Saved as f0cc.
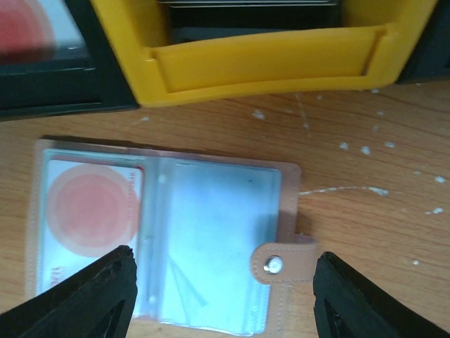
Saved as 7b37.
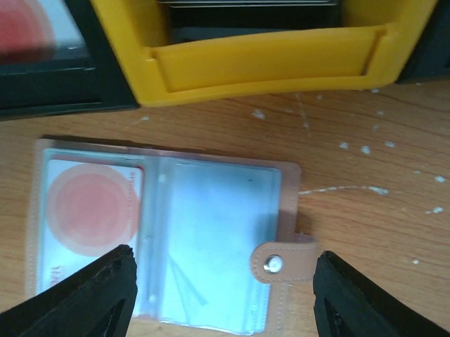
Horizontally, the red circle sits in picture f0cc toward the left.
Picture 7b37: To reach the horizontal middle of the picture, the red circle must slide right.
